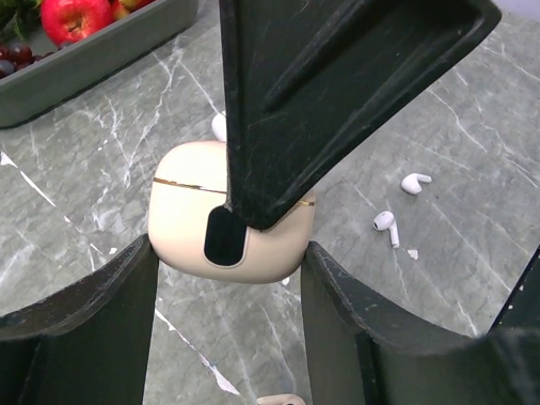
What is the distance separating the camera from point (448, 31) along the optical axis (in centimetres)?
9.7

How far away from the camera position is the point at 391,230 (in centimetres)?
35.0

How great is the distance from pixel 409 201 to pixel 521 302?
0.375ft

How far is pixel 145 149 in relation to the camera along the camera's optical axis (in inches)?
15.94

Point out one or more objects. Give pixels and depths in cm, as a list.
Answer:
- case (181, 212): 12.6 cm

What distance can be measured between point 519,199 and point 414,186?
9.7 centimetres

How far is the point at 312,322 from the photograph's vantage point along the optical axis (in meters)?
0.125

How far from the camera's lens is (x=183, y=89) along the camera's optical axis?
1.511ft

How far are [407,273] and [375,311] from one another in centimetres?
26.1

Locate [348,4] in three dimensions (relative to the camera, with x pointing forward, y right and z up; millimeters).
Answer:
(99, 18, 47)

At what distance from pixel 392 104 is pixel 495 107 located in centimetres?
41.6

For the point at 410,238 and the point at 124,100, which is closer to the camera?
the point at 410,238

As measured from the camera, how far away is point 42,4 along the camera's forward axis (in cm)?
44.5

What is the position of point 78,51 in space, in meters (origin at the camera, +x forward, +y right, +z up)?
(0.405, -0.191, 0.150)

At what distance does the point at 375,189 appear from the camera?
15.00 inches

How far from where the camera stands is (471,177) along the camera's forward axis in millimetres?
393

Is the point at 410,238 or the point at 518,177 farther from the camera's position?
the point at 518,177
